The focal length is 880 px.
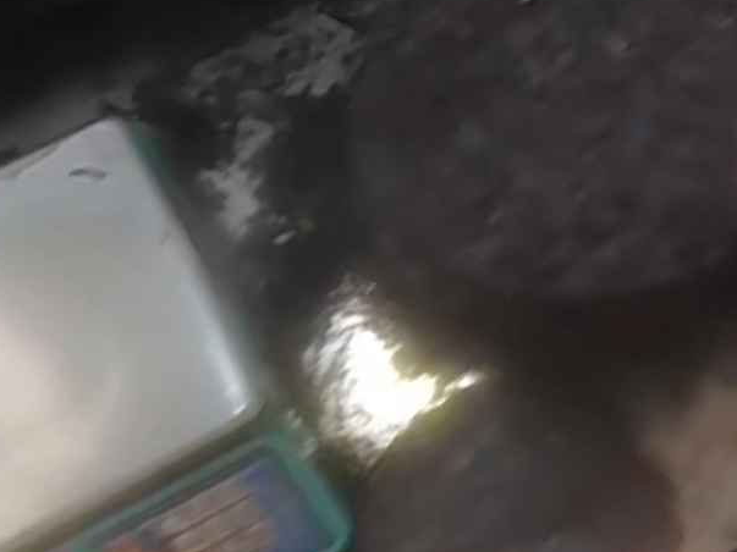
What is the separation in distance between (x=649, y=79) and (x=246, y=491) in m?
0.355

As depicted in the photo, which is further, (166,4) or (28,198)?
(166,4)

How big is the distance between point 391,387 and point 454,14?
1.025 feet

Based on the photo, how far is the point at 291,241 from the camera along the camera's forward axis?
70.7cm

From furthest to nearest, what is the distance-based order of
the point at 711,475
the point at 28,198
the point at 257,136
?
1. the point at 257,136
2. the point at 28,198
3. the point at 711,475

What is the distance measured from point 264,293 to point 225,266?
3.8 cm

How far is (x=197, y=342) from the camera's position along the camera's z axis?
1.898ft

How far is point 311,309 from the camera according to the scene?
2.228ft

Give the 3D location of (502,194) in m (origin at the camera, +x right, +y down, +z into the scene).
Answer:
(0.060, -0.035, 0.383)

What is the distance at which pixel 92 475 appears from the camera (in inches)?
22.47

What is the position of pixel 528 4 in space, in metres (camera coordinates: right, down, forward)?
(0.075, -0.124, 0.404)

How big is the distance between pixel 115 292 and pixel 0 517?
0.464 feet

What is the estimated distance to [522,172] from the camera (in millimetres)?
384

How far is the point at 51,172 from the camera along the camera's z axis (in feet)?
2.071

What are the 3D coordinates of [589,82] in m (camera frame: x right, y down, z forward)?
(0.100, -0.087, 0.388)

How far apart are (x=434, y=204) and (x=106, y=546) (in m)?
0.320

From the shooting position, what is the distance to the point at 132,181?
622mm

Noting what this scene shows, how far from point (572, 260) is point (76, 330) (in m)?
0.361

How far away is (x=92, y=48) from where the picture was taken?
2.434 ft

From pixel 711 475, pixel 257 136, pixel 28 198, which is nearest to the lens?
pixel 711 475

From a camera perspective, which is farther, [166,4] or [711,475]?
[166,4]

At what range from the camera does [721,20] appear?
0.377m
